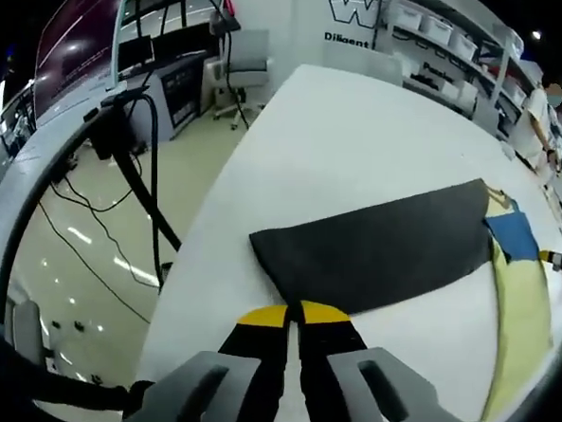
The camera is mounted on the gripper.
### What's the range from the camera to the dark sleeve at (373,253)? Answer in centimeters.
That's 17.0 cm.

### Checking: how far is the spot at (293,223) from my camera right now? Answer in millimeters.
Approximately 194 mm.

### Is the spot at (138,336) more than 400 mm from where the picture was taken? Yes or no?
yes

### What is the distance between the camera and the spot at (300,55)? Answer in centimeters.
I'd estimate 186.3 cm.

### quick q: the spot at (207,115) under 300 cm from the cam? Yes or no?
yes

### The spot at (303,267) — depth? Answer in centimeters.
16.0 cm.

